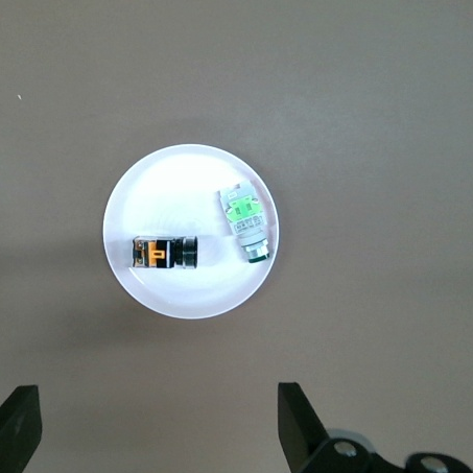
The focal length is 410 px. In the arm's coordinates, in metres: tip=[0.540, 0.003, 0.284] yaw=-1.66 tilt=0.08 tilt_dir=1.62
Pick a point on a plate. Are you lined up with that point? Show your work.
Plate: pixel (167, 197)
Where the gripper would land: (190, 269)
Gap right in the picture ~ -0.026 m
Gap up in the picture ~ 0.074 m
Picture right, in the arm's axes = (cos(yaw), sin(yaw)) = (cos(-1.66), sin(-1.66)) = (-0.089, -0.996)
Picture up, in the arm's axes = (-sin(yaw), cos(yaw)) = (0.996, -0.089)
Move = gap right * picture right + gap up * picture up = -0.026 * (-0.089, -0.996) + 0.074 * (0.996, -0.089) = (0.076, 0.019) m
Target = tip + move = (0.540, 0.003) + (0.076, 0.019) = (0.616, 0.022) m
Distance to move = sqrt(0.076**2 + 0.019**2) = 0.078 m
Lined up (within 0.02 m)? 0.078 >= 0.02, so no
